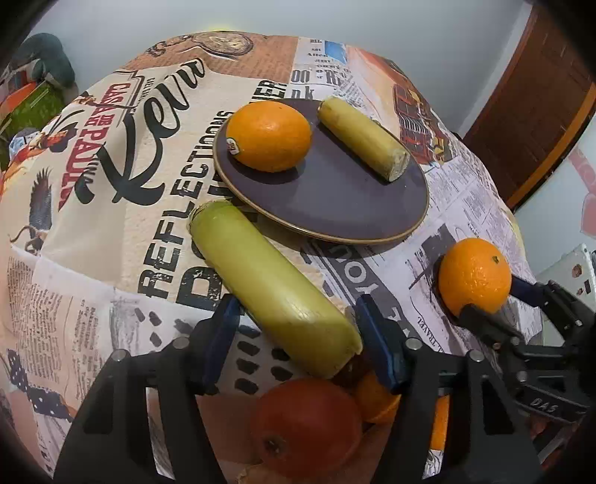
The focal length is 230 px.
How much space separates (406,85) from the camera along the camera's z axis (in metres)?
0.373

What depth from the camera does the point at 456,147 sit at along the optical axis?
293 millimetres

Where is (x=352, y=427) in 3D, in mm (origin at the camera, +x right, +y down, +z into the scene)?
(21, 72, 64)

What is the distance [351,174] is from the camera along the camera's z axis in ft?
0.625

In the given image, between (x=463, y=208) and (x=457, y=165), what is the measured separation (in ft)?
0.304

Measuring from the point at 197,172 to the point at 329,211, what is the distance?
106 mm

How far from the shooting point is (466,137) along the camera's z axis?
154.1 centimetres

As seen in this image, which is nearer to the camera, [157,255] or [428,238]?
[157,255]

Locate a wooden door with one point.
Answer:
(540,105)

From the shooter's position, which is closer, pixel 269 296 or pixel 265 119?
pixel 269 296

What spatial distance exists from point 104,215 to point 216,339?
13.3cm

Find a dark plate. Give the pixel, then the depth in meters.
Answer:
[335, 208], 0.165 meters

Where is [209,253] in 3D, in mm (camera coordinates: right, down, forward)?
(-46, 7, 112)

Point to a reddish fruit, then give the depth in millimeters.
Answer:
(308, 420), 63 millimeters

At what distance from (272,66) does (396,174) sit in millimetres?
300

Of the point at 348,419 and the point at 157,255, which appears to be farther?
the point at 157,255

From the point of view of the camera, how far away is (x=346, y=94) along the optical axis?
29.1 cm

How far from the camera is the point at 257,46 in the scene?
1.100 feet

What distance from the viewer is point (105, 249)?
115 mm

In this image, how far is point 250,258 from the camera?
106 mm
